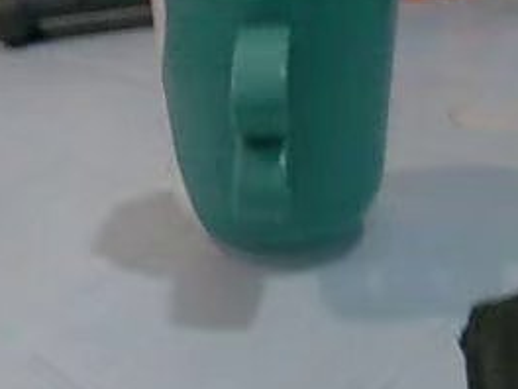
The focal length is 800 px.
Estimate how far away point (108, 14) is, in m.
0.645
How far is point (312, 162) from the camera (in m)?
0.254
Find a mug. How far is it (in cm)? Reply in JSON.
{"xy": [277, 63], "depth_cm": 22.7}
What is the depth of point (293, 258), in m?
0.291
